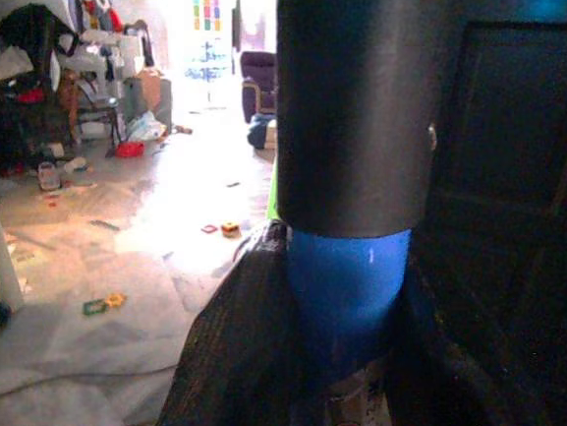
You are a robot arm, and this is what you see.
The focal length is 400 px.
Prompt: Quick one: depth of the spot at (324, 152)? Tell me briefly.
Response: Roughly 5.8 centimeters.

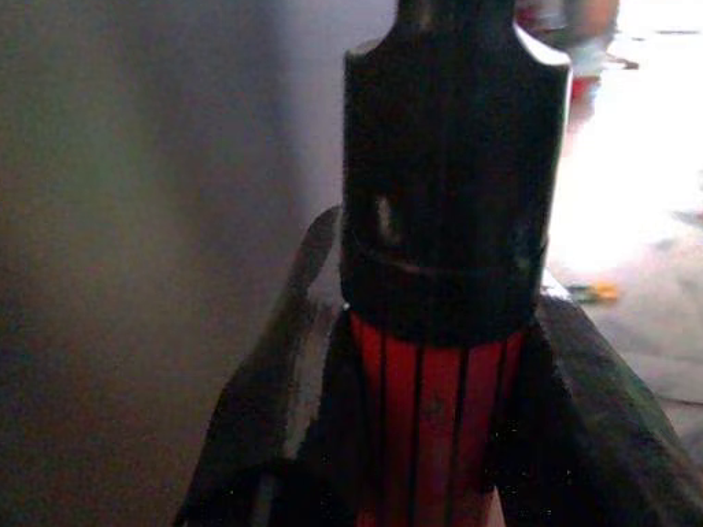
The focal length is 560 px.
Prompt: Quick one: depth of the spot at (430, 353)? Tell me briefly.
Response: Roughly 6.2 centimeters.

